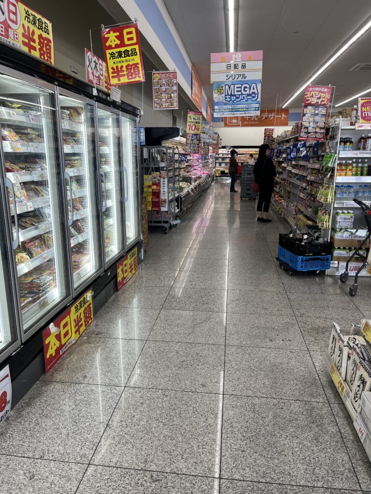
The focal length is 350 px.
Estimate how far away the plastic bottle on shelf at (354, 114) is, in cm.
487.9
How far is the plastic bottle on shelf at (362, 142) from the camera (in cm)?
485.9
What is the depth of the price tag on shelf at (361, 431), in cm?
209.4
